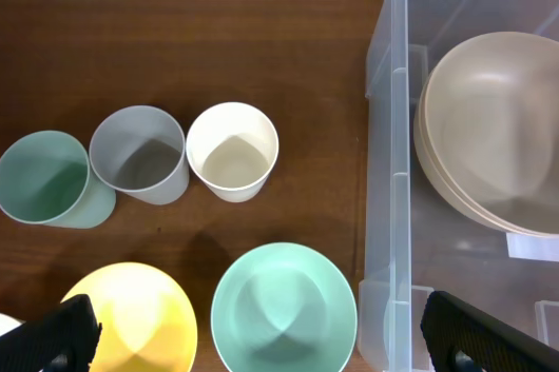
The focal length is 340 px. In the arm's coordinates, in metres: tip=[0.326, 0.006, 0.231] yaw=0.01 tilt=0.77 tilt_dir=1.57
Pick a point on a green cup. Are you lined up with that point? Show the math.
Green cup: at (41, 180)
Spot straight below the gripper: (259, 305)
Error right in the image ≈ -0.203 m
Error up in the image ≈ 0.107 m
Image right, in the arm's axes = (cos(yaw), sin(yaw)) = (cos(0.01), sin(0.01)) = (1.000, 0.010)
Image up, in the arm's axes = (-sin(yaw), cos(yaw)) = (-0.010, 1.000)
Move = error right × image right + error up × image up = -0.203 × (1.000, 0.010) + 0.107 × (-0.010, 1.000) = (-0.204, 0.105) m
Target = tip + move = (0.326, 0.006) + (-0.204, 0.105) = (0.122, 0.111) m
Distance to move = √((-0.204)² + 0.105²) = 0.229 m
Lined up (within 0.02 m)? 0.229 ≥ 0.02, so no
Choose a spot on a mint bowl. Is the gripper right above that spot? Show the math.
Mint bowl: at (284, 310)
Spot straight below the gripper: (259, 305)
Error right in the image ≈ 0.024 m
Error up in the image ≈ -0.004 m
Image right, in the arm's axes = (cos(yaw), sin(yaw)) = (cos(0.01), sin(0.01)) = (1.000, 0.010)
Image up, in the arm's axes = (-sin(yaw), cos(yaw)) = (-0.010, 1.000)
Move = error right × image right + error up × image up = 0.024 × (1.000, 0.010) + (-0.004) × (-0.010, 1.000) = (0.024, -0.004) m
Target = tip + move = (0.326, 0.006) + (0.024, -0.004) = (0.350, 0.002) m
Distance to move = √(0.024² + (-0.004)²) = 0.024 m
Lined up (within 0.02 m)? 0.024 ≥ 0.02, so no
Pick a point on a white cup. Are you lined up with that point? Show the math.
White cup: at (231, 151)
Spot straight below the gripper: (259, 305)
Error right in the image ≈ -0.030 m
Error up in the image ≈ 0.152 m
Image right, in the arm's axes = (cos(yaw), sin(yaw)) = (cos(0.01), sin(0.01)) = (1.000, 0.010)
Image up, in the arm's axes = (-sin(yaw), cos(yaw)) = (-0.010, 1.000)
Move = error right × image right + error up × image up = -0.030 × (1.000, 0.010) + 0.152 × (-0.010, 1.000) = (-0.032, 0.152) m
Target = tip + move = (0.326, 0.006) + (-0.032, 0.152) = (0.294, 0.158) m
Distance to move = √((-0.032)² + 0.152²) = 0.155 m
Lined up (within 0.02 m)? 0.155 ≥ 0.02, so no
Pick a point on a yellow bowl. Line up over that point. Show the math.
Yellow bowl: at (131, 322)
Spot straight below the gripper: (259, 305)
Error right in the image ≈ -0.119 m
Error up in the image ≈ -0.017 m
Image right, in the arm's axes = (cos(yaw), sin(yaw)) = (cos(0.01), sin(0.01)) = (1.000, 0.010)
Image up, in the arm's axes = (-sin(yaw), cos(yaw)) = (-0.010, 1.000)
Move = error right × image right + error up × image up = -0.119 × (1.000, 0.010) + (-0.017) × (-0.010, 1.000) = (-0.119, -0.018) m
Target = tip + move = (0.326, 0.006) + (-0.119, -0.018) = (0.207, -0.012) m
Distance to move = √((-0.119)² + (-0.018)²) = 0.120 m
Lined up before moving (within 0.02 m)? 0.120 ≥ 0.02, so no
